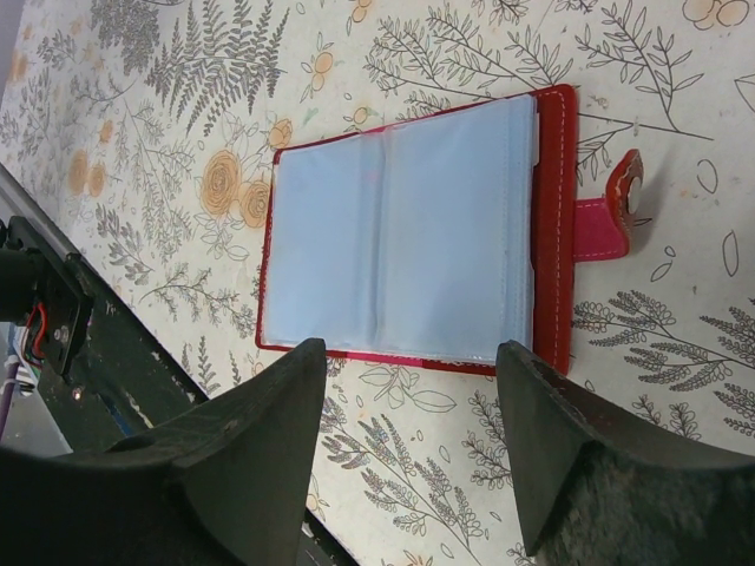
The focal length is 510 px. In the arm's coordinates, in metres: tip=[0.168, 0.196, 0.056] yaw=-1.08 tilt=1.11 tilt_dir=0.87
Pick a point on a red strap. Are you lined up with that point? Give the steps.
Red strap: pixel (597, 244)
Spot straight below the gripper: (480, 350)
Offset right in the picture: about 0.040 m
Offset up in the picture: about 0.035 m
Picture right, in the arm's axes = (cos(yaw), sin(yaw)) = (cos(-1.08), sin(-1.08)) = (0.471, -0.882)
Picture up, in the arm's axes = (-sin(yaw), cos(yaw)) = (0.882, 0.471)
Move = offset right * picture right + offset up * picture up = 0.040 * (0.471, -0.882) + 0.035 * (0.882, 0.471) = (0.050, -0.019) m
Goal = tip + move = (0.168, 0.196) + (0.050, -0.019) = (0.218, 0.177) m
Length of the move = sqrt(0.050^2 + (-0.019)^2) = 0.053 m
Lined up (within 0.02 m)? 0.053 >= 0.02, so no
